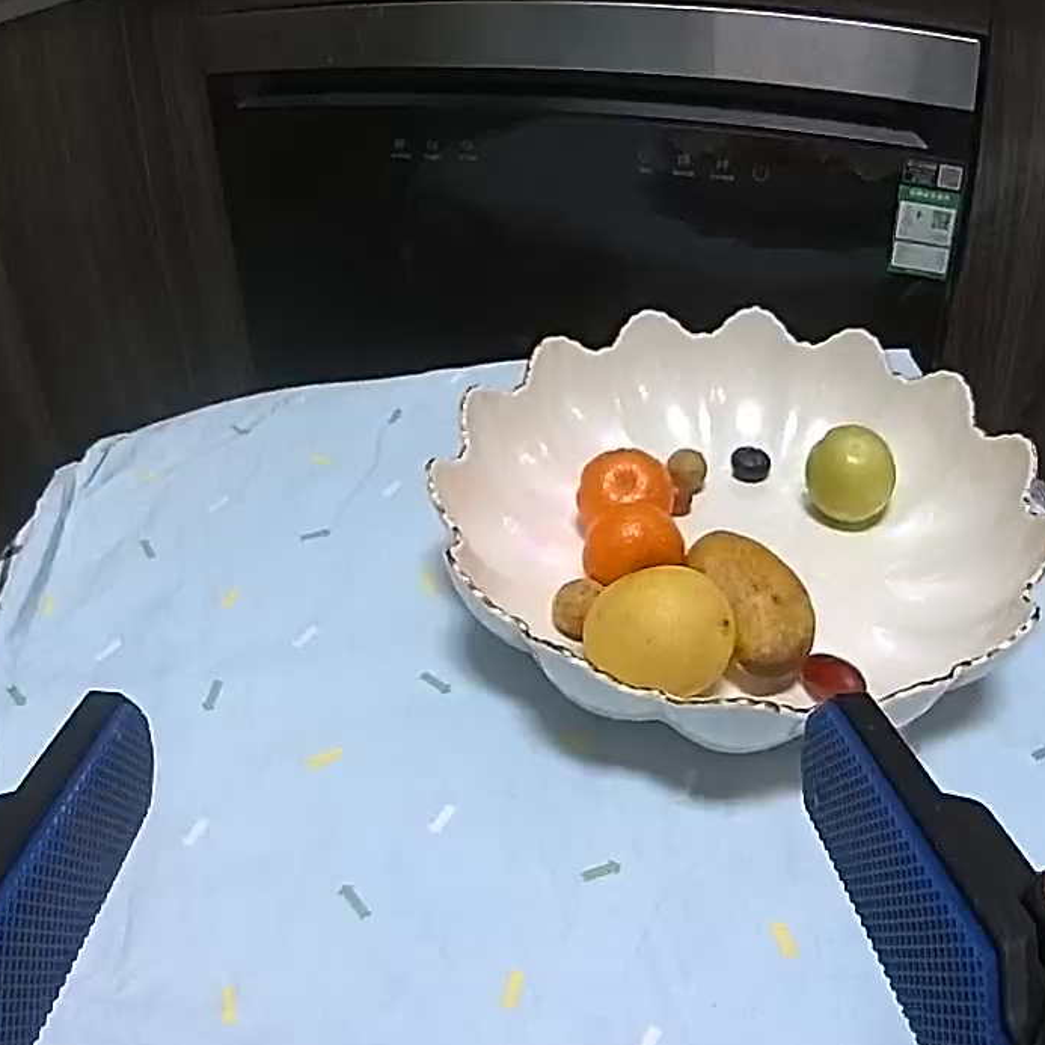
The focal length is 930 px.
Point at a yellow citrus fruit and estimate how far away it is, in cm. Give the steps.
Location: (658, 629)
Edges: (589, 609), (734, 646)
Span in the image = √((734 - 589)² + (646 - 609)²) = 150 px
Actual span ≈ 5.8 cm
Depth = focal length × actual span / span in the image = 930 × 5.8 / 150 = 36.0 cm
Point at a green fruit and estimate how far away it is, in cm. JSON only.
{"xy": [849, 469], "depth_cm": 42.8}
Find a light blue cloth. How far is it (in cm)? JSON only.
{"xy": [425, 935], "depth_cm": 29.3}
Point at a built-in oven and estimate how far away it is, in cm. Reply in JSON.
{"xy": [593, 180], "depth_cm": 64.7}
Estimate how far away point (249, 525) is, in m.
0.482
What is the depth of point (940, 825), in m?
0.080
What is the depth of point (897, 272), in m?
0.602
